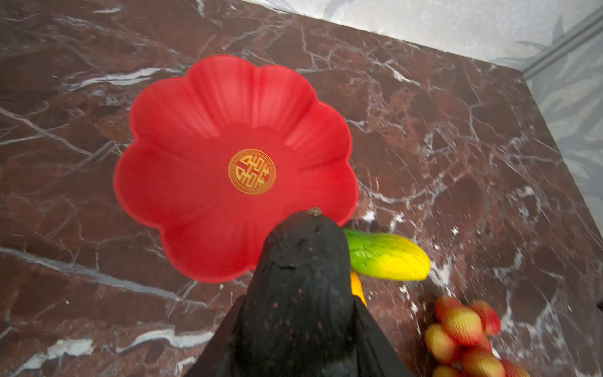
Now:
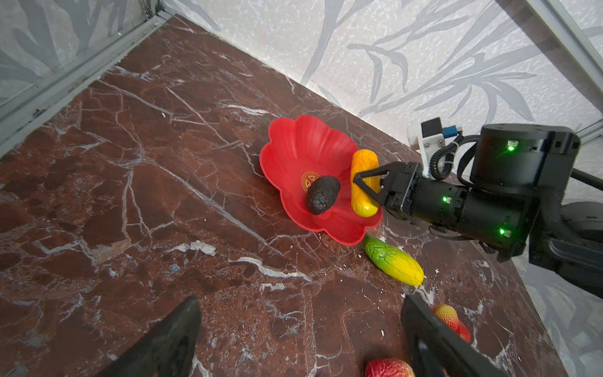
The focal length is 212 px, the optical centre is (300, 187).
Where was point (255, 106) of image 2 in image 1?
[133, 66]
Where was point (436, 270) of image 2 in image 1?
[454, 230]
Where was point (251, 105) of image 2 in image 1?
[126, 67]
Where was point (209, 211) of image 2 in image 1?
[72, 286]
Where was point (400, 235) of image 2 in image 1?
[398, 197]
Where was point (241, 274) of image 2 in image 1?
[142, 363]
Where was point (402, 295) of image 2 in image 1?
[402, 289]
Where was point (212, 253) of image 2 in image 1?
[88, 350]
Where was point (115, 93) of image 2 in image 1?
out of view
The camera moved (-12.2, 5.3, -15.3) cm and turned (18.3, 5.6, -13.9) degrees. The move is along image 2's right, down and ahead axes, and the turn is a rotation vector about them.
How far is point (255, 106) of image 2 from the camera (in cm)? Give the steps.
In image 1: (133, 66)
Lens distortion: small, but non-square pixels can throw off triangulation
Depth ≈ 45.3 cm
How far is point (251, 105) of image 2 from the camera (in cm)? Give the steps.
In image 1: (126, 67)
Lens distortion: small, but non-square pixels can throw off triangulation
Depth ≈ 44.9 cm
